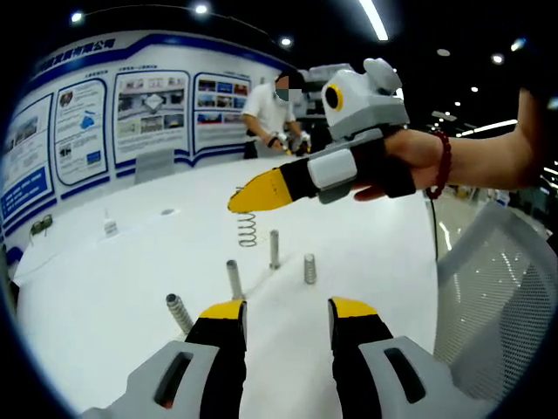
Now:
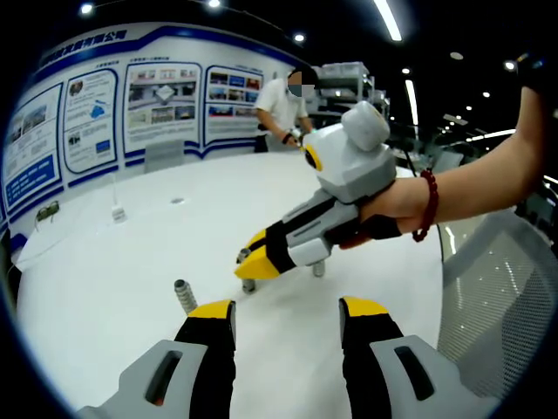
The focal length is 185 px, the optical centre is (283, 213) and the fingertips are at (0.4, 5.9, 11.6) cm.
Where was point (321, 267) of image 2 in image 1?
[313, 273]
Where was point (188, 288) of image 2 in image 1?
[180, 302]
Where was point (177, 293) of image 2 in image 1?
[169, 307]
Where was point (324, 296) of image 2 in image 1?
[316, 302]
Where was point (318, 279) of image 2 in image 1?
[310, 286]
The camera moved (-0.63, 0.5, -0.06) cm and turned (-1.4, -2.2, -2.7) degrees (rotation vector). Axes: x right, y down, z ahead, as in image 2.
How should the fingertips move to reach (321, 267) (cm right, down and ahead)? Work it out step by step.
In image 1: (313, 273)
Lens distortion: small
Corrected for the turn = (313, 273) rotated by (1.4, 2.2, 2.7) degrees = (317, 270)
Parallax in x = 317 - 321 = -4 px, too small to triangulate
Depth by eye ≈ 24.0 cm
Right of the camera ≈ 5.1 cm
Down from the camera ≈ 7.2 cm
From the fingertips = (right, down, depth) - fingertips = (5.1, 7.2, 24.0) - (0.4, 5.9, 11.6) = (4.7, 1.3, 12.4) cm
Between the fingers? no
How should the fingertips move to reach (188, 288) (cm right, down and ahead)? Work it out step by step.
In image 1: (180, 302)
Lens distortion: too large to triangulate
Depth by eye ≈ 14.0 cm
Right of the camera ≈ -8.5 cm
Down from the camera ≈ 6.7 cm
From the fingertips = (right, down, depth) - fingertips = (-8.5, 6.7, 14.0) - (0.4, 5.9, 11.6) = (-8.9, 0.8, 2.4) cm
Between the fingers? no
